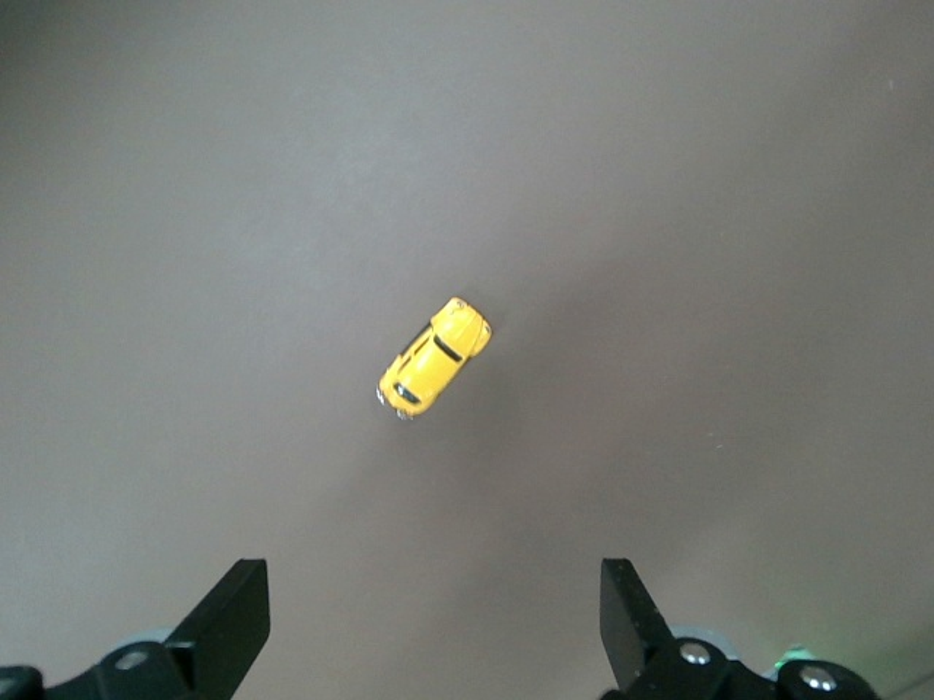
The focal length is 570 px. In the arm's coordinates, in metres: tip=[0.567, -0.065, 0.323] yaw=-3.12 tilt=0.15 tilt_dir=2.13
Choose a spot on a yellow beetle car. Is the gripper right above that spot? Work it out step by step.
Yellow beetle car: pixel (456, 336)
Going straight down, the gripper lands at: (429, 353)
Error right in the image ≈ 0.023 m
Error up in the image ≈ 0.012 m
Image right, in the arm's axes = (cos(yaw), sin(yaw)) = (cos(-3.12), sin(-3.12)) = (-1.000, -0.022)
Image up, in the arm's axes = (-sin(yaw), cos(yaw)) = (0.022, -1.000)
Move = error right * image right + error up * image up = 0.023 * (-1.000, -0.022) + 0.012 * (0.022, -1.000) = (-0.023, -0.013) m
Target = tip + move = (0.567, -0.065) + (-0.023, -0.013) = (0.544, -0.078) m
Length of the move = sqrt((-0.023)^2 + (-0.013)^2) = 0.026 m
Lined up (within 0.02 m)? 0.026 >= 0.02, so no
